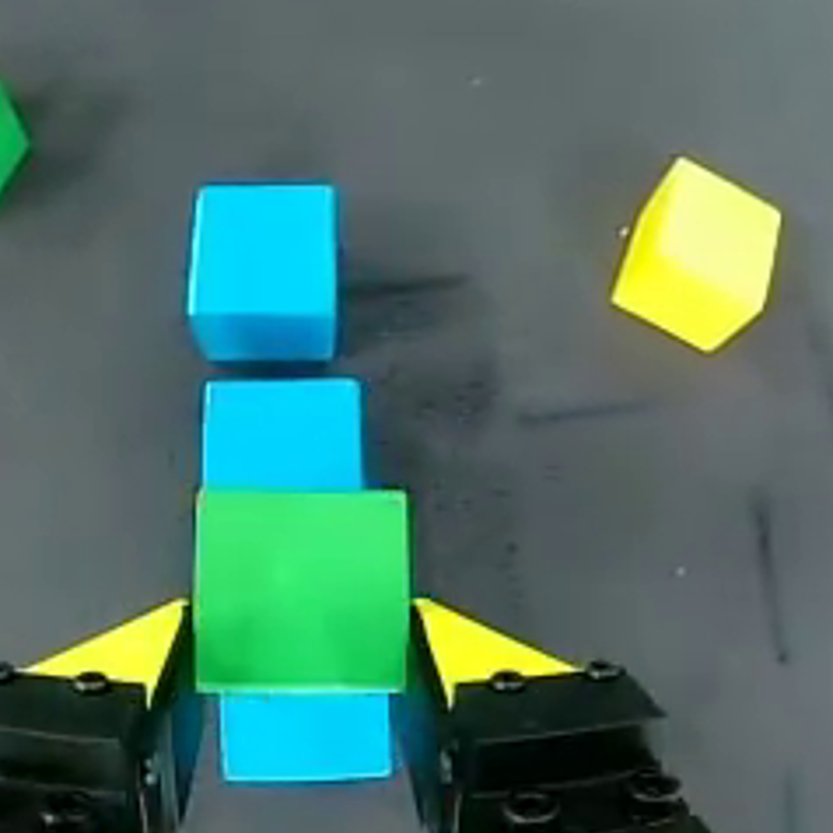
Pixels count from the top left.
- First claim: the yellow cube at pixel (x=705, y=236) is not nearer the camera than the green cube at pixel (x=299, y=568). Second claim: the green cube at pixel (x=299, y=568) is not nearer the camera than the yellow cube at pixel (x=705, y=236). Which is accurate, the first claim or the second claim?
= the first claim
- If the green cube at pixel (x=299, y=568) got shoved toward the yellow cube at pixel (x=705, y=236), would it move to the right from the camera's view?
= yes
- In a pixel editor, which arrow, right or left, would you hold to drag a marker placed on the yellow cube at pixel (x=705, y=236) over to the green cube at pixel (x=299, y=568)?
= left
